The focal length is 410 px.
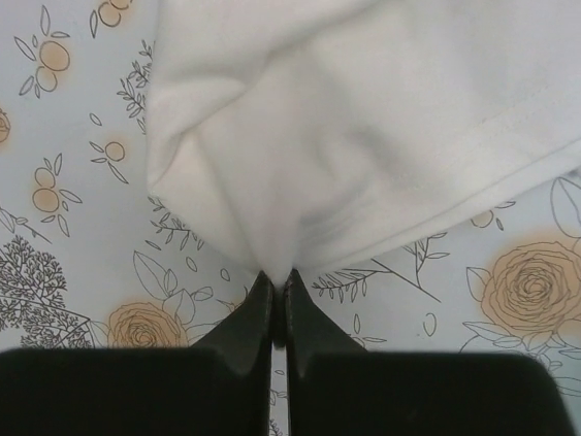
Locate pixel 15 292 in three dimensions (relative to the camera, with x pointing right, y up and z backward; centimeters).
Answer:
(-13.3, -3.6, -19.2)

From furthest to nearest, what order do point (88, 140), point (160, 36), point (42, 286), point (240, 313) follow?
point (42, 286) > point (88, 140) > point (160, 36) > point (240, 313)

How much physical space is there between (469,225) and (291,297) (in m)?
0.084

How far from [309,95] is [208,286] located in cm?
9.1

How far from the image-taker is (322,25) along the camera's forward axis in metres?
0.135

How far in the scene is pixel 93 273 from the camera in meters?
0.184

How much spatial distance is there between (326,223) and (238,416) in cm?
10.8

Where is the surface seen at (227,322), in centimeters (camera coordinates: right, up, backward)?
(-1.5, -2.5, -9.5)

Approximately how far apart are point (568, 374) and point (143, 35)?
21.9 centimetres

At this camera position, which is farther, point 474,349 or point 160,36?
point 474,349

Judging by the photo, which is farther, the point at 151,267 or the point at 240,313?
the point at 151,267

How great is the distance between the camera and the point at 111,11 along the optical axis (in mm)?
153

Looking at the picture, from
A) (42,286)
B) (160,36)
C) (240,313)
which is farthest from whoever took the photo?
(42,286)

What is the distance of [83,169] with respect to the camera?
17.1cm

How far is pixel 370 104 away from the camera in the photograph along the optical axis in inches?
5.58

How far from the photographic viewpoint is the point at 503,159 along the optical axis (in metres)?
0.143

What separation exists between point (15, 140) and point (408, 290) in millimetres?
178

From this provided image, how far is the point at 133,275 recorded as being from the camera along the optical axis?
18.1 centimetres

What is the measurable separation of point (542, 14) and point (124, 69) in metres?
0.148

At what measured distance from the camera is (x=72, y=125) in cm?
16.6

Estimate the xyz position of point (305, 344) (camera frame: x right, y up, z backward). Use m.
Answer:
(0.003, -0.025, -0.080)

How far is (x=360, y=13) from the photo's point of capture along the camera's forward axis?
0.444 ft

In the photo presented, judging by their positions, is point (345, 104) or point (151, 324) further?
point (151, 324)
